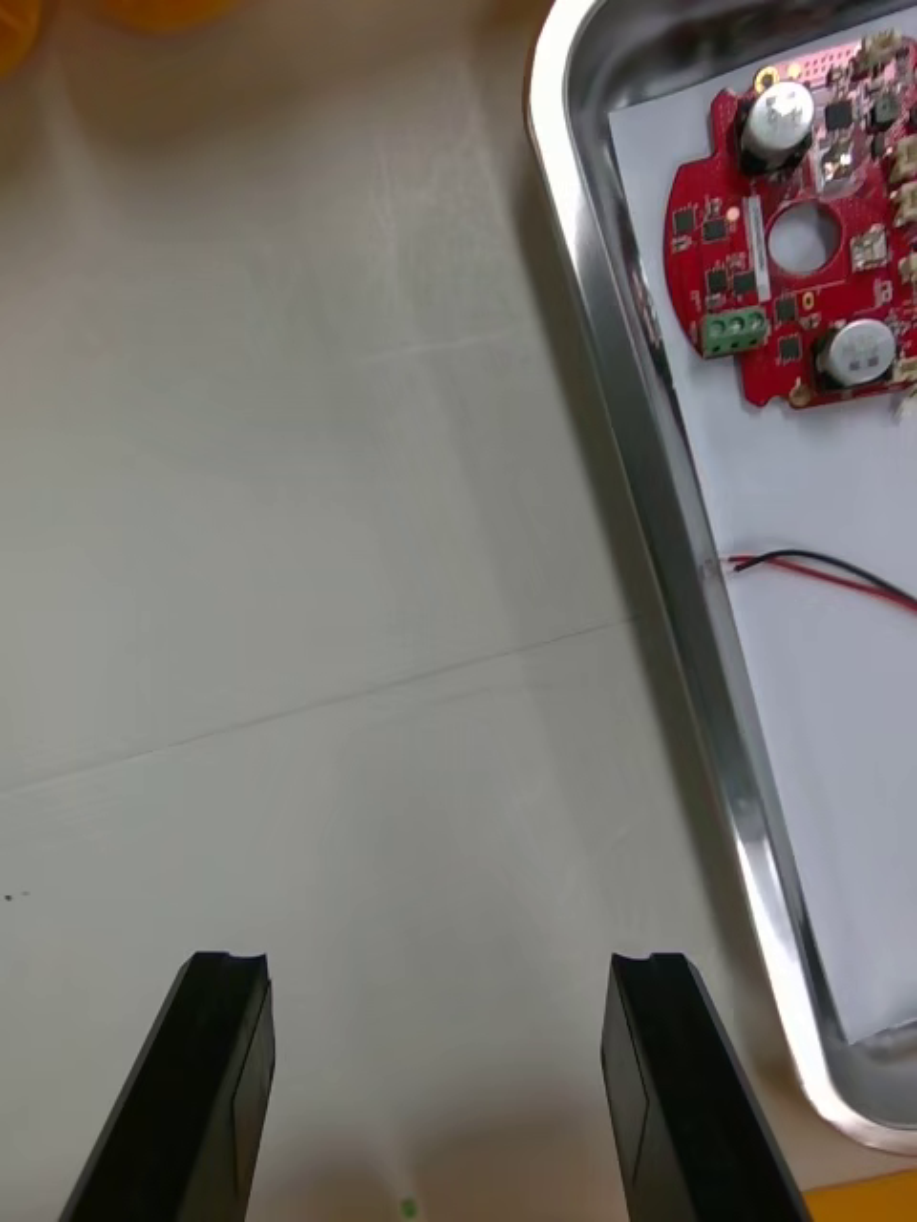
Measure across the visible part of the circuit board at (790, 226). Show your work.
True size ≈ 8.7 cm
Edges: (790, 62), (790, 403)
Apparent size = 403 − 62 = 341 px
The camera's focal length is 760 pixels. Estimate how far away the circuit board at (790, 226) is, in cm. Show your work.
Depth = focal length × true size / apparent size = 760 × 8.7 / 341 = 19.4 cm
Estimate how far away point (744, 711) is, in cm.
23.5
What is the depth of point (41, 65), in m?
0.21
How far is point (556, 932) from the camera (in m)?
0.25
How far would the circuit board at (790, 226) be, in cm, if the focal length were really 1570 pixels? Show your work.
Depth = focal length × true size / apparent size = 1570 × 8.7 / 341 = 40.1 cm
